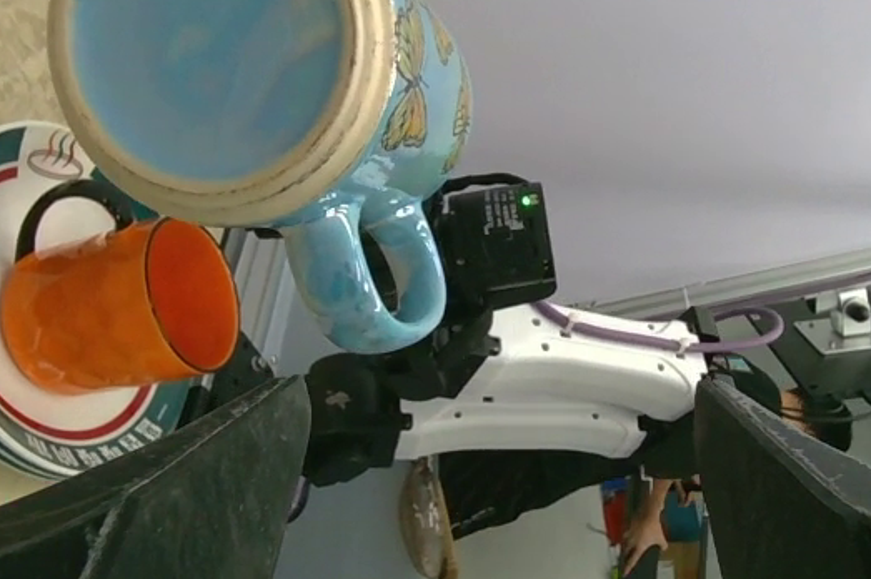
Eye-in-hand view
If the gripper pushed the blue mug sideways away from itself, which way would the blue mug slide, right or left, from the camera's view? Left
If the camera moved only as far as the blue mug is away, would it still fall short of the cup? Yes
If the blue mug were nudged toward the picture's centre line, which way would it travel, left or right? Right
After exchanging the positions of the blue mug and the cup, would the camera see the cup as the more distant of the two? No
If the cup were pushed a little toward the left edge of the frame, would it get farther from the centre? Yes
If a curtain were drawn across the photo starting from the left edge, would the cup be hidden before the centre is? Yes
